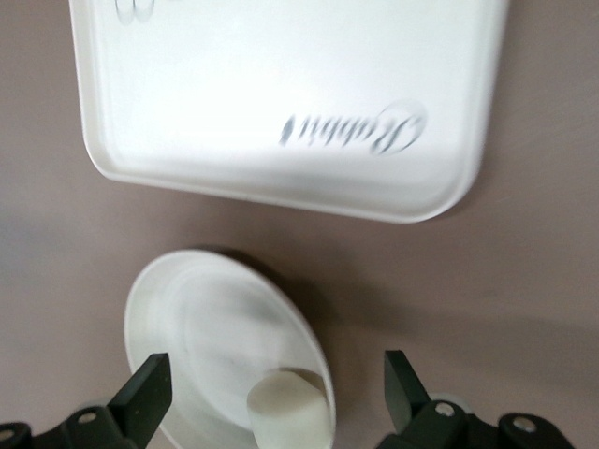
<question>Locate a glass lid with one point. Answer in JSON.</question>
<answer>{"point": null}</answer>
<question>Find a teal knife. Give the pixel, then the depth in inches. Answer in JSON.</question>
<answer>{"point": null, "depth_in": null}</answer>
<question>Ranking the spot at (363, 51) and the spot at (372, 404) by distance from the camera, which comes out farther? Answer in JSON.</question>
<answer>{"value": "spot at (372, 404)"}</answer>
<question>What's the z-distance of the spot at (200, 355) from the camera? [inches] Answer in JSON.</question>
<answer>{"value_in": 11.9}</answer>
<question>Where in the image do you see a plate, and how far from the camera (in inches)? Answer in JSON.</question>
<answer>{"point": [201, 327], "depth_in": 11.6}</answer>
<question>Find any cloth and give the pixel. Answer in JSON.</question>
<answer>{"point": null}</answer>
